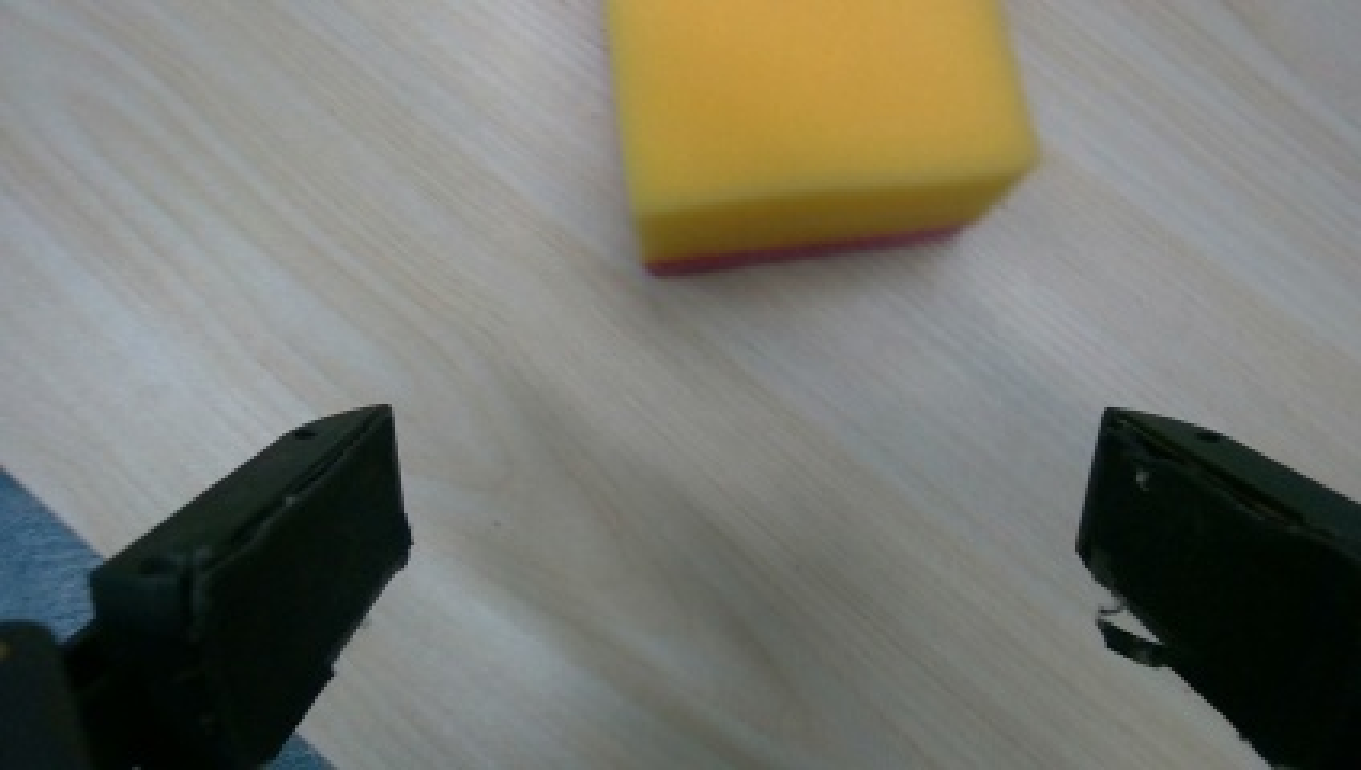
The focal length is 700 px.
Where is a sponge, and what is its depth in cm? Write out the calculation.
Location: (823, 120)
Edge pixels: (621, 139), (1019, 95)
Size in the image = √((1019 - 621)² + (139 - 95)²) = 400 px
Physical size ≈ 6.7 cm
Distance from the camera = focal length × physical size / size in the image = 700 × 6.7 / 400 = 11.7 cm
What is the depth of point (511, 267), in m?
0.144
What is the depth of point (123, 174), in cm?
14.7
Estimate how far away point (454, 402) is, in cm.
13.9
